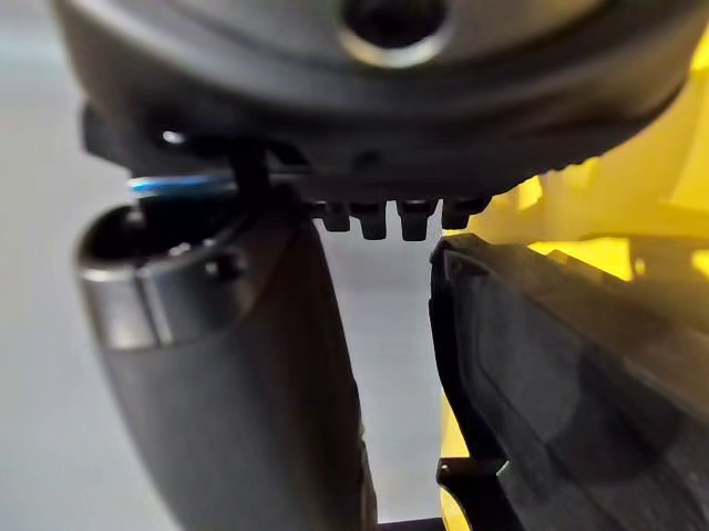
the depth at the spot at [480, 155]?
The spot at [480, 155] lies at roughly 5.8 centimeters from the camera.

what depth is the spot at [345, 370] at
The range from the camera to the spot at [345, 370] is 6.7 centimeters.

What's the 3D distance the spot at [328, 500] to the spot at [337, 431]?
Taking depth into account, the spot at [328, 500] and the spot at [337, 431] are 1.2 centimeters apart.

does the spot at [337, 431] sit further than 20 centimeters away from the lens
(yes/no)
no

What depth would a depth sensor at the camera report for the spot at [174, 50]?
Looking through the camera, the spot at [174, 50] is about 4.1 centimeters away.

